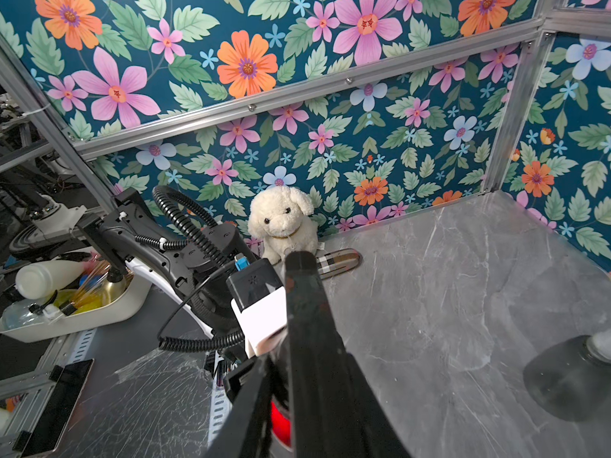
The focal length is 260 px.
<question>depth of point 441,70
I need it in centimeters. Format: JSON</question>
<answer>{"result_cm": 57.7}</answer>
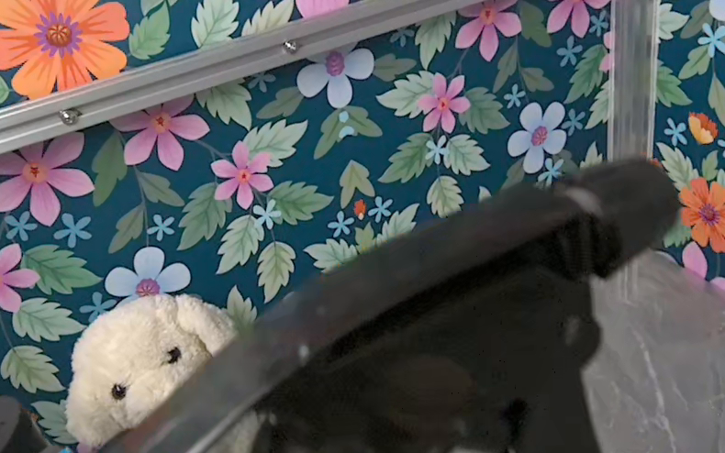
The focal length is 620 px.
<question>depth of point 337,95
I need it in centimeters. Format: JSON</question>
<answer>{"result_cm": 64.9}</answer>
